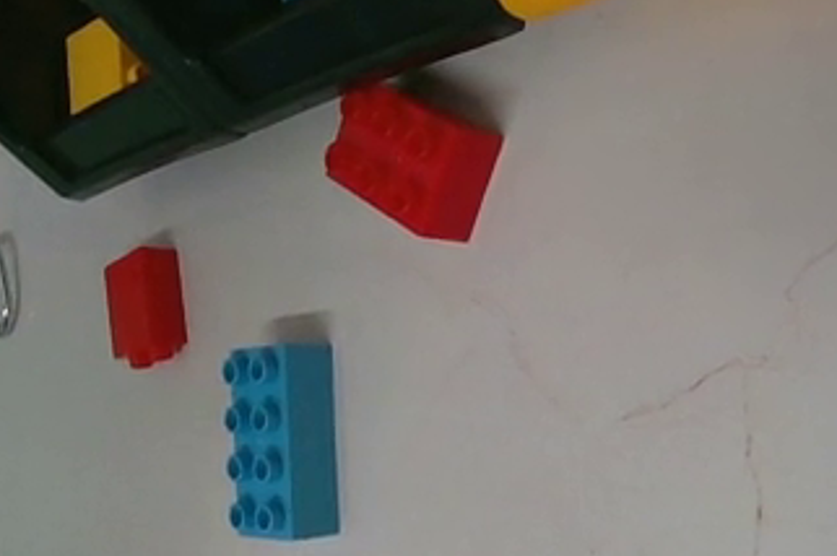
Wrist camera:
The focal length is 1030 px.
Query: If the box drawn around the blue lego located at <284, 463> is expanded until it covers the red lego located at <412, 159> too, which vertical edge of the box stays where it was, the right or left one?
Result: left
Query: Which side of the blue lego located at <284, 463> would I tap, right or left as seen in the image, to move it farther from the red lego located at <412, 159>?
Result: right
